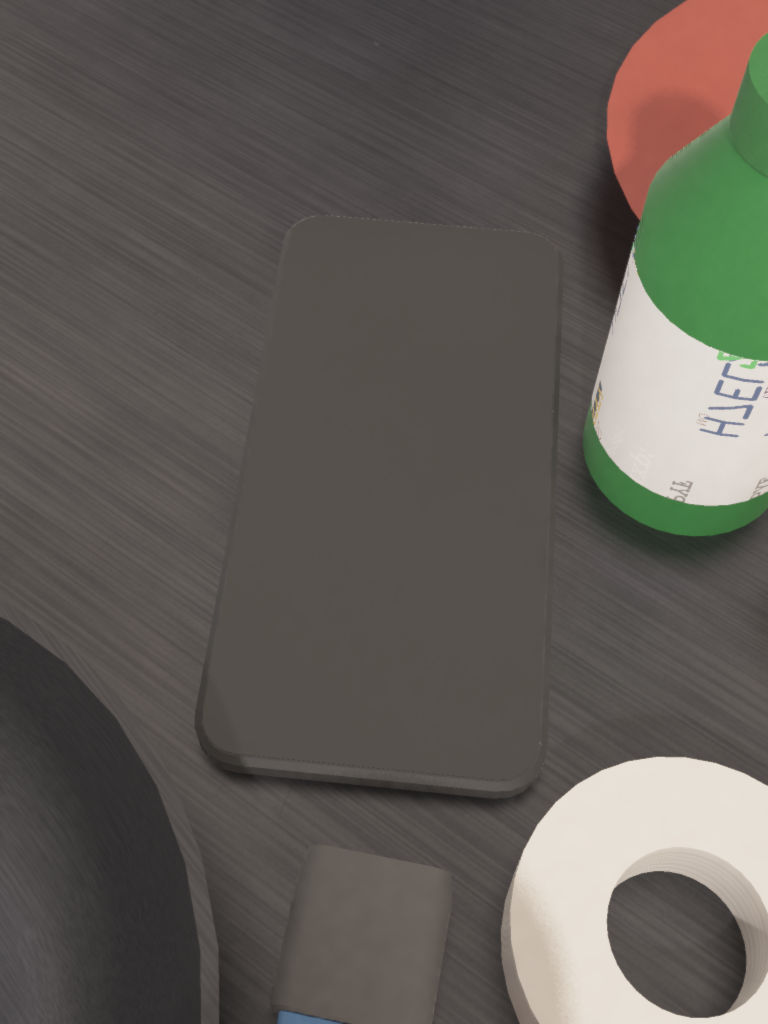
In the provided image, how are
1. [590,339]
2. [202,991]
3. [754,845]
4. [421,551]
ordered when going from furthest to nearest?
1. [590,339]
2. [421,551]
3. [754,845]
4. [202,991]

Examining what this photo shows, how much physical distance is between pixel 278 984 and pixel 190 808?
44mm

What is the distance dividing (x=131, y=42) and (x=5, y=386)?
136mm

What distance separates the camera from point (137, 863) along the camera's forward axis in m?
0.230

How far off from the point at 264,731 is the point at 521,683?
0.190 feet

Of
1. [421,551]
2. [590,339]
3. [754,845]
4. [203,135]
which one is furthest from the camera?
[203,135]

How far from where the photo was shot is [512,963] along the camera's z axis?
0.238 m

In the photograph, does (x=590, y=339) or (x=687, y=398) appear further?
(x=590, y=339)

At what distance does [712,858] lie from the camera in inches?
9.74

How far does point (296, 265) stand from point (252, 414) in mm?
49

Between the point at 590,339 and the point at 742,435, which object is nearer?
the point at 742,435

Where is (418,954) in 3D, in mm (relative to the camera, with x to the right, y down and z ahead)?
(7, 87, 243)

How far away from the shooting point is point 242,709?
27.1 centimetres

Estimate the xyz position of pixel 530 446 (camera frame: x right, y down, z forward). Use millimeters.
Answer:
(36, -16, 307)

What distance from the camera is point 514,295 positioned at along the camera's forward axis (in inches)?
13.03

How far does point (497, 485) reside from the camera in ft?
0.987

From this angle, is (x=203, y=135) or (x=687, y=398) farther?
(x=203, y=135)

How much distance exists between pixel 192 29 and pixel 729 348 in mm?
235

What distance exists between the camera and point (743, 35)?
378mm

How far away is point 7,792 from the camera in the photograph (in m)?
0.252

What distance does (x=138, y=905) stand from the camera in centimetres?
23.0

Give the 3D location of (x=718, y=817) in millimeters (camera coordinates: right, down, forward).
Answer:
(68, 62, 249)

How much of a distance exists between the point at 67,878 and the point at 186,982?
4.4 centimetres
